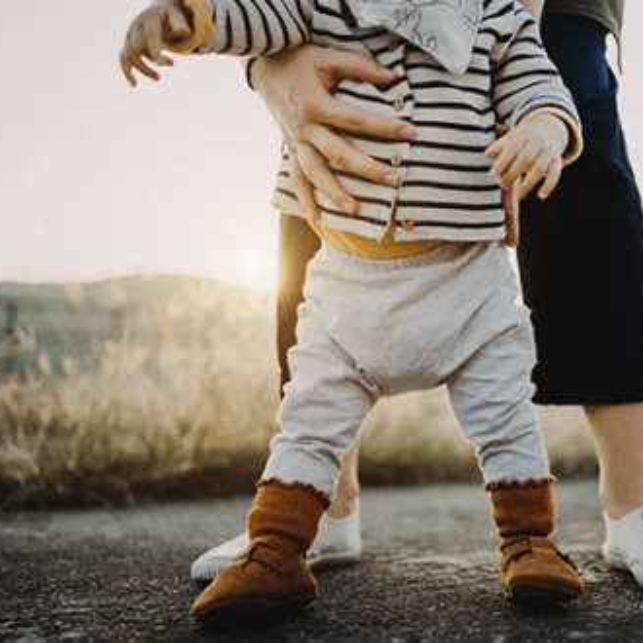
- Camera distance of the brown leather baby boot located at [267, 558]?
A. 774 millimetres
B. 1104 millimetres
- B. 1104 millimetres
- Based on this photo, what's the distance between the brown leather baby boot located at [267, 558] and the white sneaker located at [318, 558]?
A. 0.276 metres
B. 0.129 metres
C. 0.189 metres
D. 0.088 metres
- A. 0.276 metres
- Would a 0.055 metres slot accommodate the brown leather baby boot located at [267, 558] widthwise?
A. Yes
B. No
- B. No
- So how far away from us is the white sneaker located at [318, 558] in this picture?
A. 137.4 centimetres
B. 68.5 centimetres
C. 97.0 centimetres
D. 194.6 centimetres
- A. 137.4 centimetres
